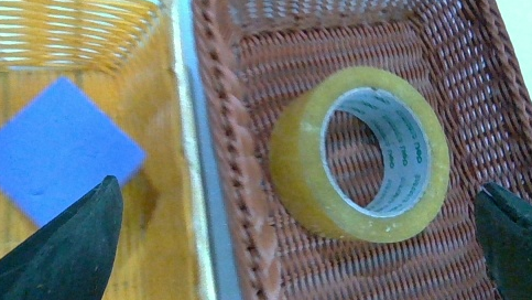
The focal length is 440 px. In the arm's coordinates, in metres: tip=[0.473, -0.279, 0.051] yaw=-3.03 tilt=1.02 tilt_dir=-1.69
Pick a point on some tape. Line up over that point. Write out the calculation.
Tape: at (361, 152)
Spot straight below the gripper: (151, 265)
Error right in the picture ≈ 0.147 m
Error up in the picture ≈ 0.087 m
Picture right, in the arm's axes = (cos(yaw), sin(yaw)) = (cos(-3.03), sin(-3.03)) = (-0.994, -0.111)
Picture up, in the arm's axes = (-sin(yaw), cos(yaw)) = (0.111, -0.994)
Move = error right × picture right + error up × picture up = 0.147 × (-0.994, -0.111) + 0.087 × (0.111, -0.994) = (-0.136, -0.103) m
Goal = tip + move = (0.473, -0.279) + (-0.136, -0.103) = (0.337, -0.382) m
Length of the move = √((-0.136)² + (-0.103)²) = 0.171 m
Lined up before the move (within 0.02 m)? 0.171 ≥ 0.02, so no
